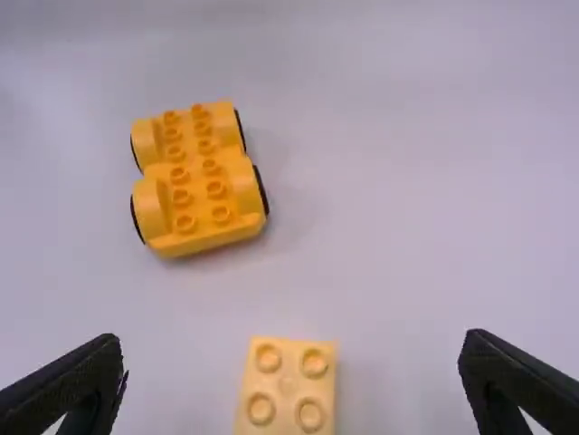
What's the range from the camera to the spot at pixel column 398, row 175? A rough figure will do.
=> About 8 inches.
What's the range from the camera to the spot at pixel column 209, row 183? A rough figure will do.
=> About 7 inches.
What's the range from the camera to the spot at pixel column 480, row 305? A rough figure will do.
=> About 6 inches.
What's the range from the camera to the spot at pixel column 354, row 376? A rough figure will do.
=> About 5 inches.
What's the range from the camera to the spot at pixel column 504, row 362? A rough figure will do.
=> About 3 inches.
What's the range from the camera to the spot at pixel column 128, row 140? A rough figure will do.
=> About 9 inches.
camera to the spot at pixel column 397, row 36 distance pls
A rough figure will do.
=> About 12 inches.
